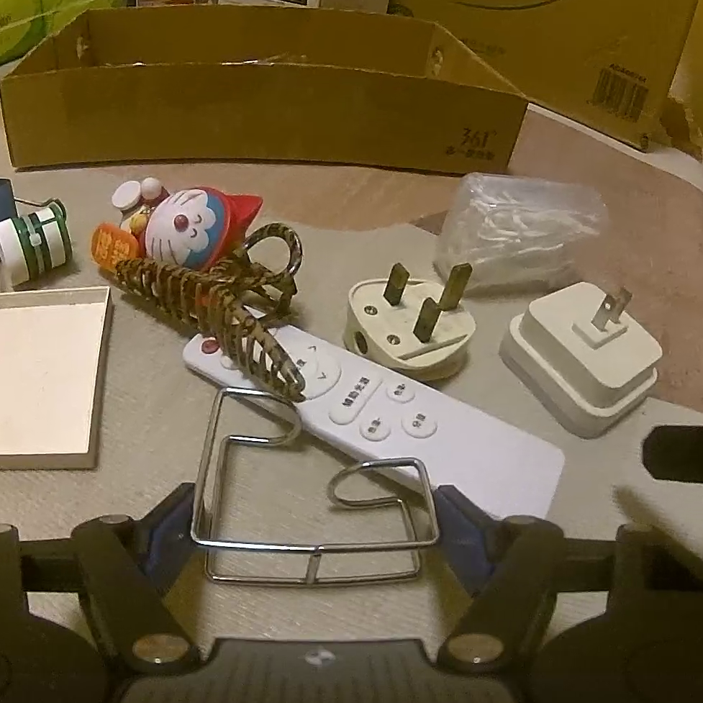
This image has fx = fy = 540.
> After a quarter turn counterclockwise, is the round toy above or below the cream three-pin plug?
Below.
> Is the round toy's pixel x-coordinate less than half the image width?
Yes.
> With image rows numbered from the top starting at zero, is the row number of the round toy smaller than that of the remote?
Yes.
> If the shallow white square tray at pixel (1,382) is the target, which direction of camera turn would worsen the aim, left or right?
Right.
